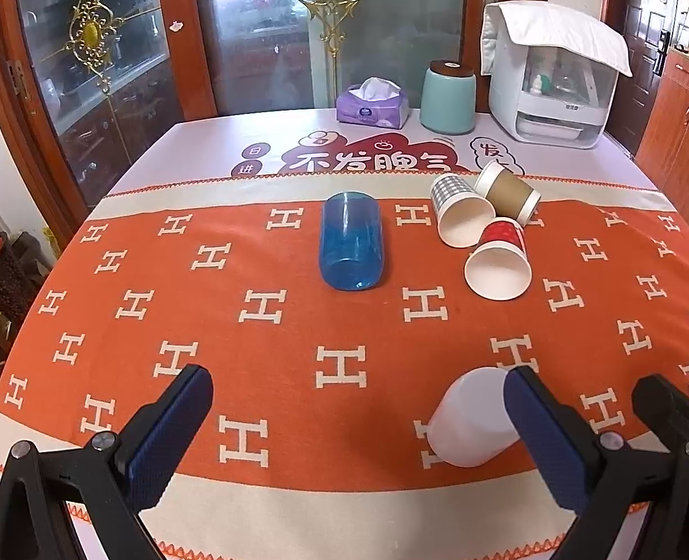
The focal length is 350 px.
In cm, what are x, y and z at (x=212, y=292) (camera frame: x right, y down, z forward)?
(-16.0, 1.6, 39.7)

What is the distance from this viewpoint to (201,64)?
668 millimetres

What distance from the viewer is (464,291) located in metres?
0.380

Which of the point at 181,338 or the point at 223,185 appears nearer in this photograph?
the point at 181,338

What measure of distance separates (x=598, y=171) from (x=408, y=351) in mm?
594

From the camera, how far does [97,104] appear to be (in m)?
1.181

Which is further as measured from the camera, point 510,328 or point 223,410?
point 510,328

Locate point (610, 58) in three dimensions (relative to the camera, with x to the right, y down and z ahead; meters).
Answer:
(0.528, -0.435, 0.426)

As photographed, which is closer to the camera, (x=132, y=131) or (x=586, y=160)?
(x=586, y=160)

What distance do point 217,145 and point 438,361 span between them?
0.609 metres

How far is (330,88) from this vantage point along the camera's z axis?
763 mm

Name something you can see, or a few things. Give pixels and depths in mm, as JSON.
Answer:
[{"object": "brown cup", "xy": [507, 191], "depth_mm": 420}, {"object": "towel", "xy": [566, 31], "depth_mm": 420}, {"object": "blue translucent cup", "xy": [351, 242], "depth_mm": 361}, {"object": "white plastic cup", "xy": [471, 422], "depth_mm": 199}, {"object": "purple tissue box", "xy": [373, 104], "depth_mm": 637}, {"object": "red cup", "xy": [499, 261], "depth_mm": 343}]

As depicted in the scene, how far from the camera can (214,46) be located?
65.3 centimetres

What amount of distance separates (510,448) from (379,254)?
0.783ft

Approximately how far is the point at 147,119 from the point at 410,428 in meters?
2.186

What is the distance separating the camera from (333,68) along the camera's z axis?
0.719 meters

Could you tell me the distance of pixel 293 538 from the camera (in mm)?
224

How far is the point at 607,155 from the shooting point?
60.5cm
